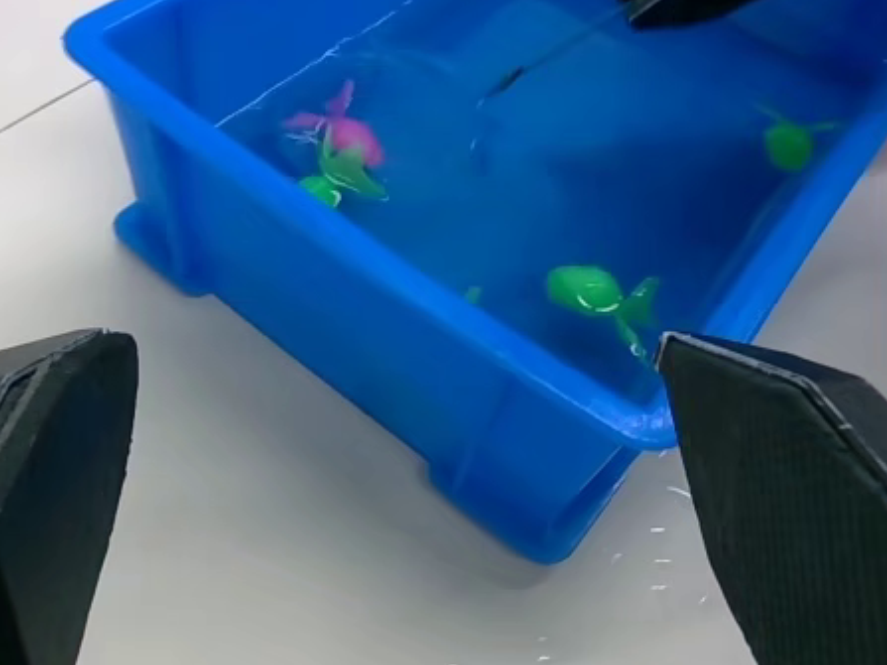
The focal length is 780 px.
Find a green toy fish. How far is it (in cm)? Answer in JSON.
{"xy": [588, 290], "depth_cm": 24.7}
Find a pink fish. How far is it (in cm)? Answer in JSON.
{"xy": [350, 132], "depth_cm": 28.8}
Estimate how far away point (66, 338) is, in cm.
8.6
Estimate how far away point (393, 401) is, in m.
0.231
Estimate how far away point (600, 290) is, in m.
0.246
